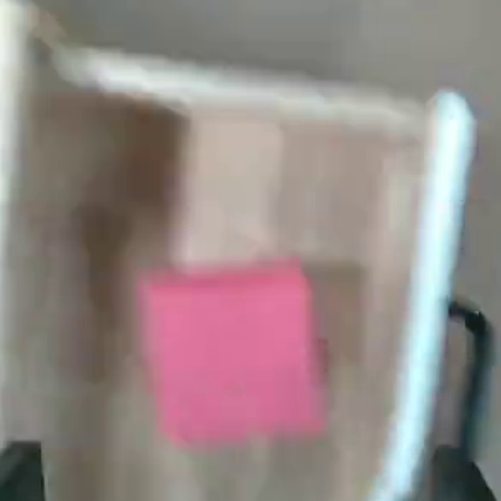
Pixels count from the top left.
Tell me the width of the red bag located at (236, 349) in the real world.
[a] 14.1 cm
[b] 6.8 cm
b
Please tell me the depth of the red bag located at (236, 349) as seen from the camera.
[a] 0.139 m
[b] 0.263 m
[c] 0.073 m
b
